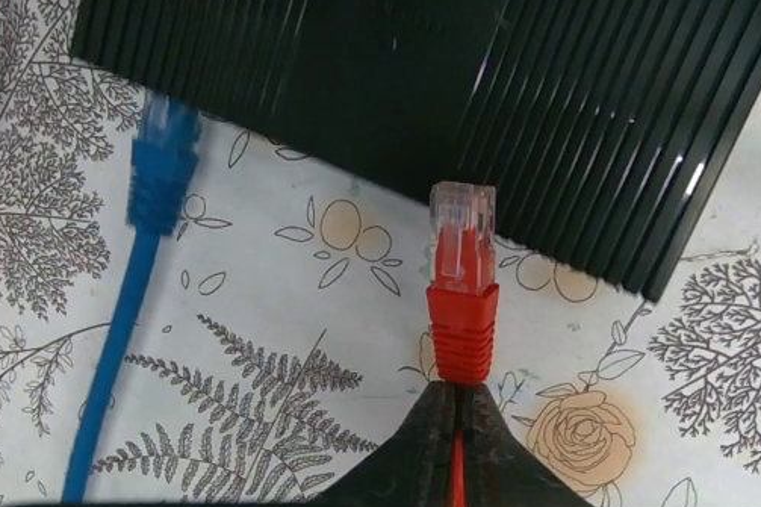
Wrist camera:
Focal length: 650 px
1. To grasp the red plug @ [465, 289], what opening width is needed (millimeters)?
13mm
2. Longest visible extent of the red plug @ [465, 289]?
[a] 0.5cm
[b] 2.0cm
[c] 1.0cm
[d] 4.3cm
d
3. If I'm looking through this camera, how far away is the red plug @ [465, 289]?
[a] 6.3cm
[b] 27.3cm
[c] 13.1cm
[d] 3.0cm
c
